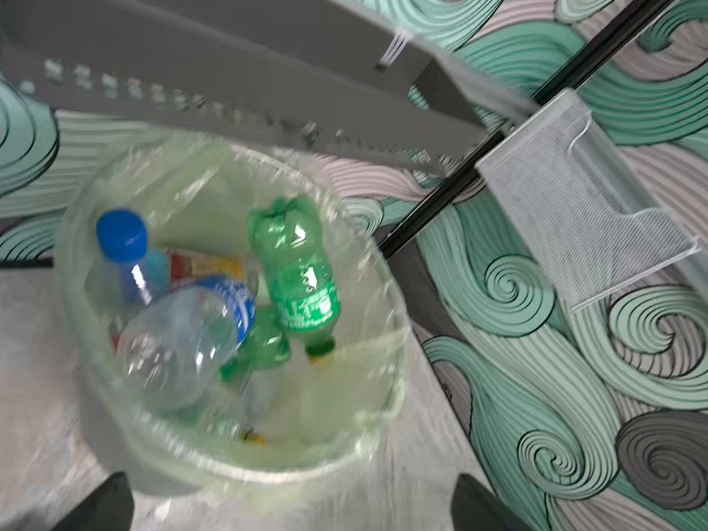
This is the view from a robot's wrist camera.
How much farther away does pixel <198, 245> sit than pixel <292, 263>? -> about 5.8 centimeters
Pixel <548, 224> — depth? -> about 61.9 centimeters
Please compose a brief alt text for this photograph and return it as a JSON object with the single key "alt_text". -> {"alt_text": "A lined waste bin holding discarded plastic bottles, viewed from above beside a grey metal shelf and a mesh tray."}
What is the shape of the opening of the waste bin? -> Round
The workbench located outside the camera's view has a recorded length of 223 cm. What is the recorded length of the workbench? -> 223 cm
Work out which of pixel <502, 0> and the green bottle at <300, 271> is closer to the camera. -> the green bottle at <300, 271>
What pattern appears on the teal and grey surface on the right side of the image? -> Swirling, wave-like lines
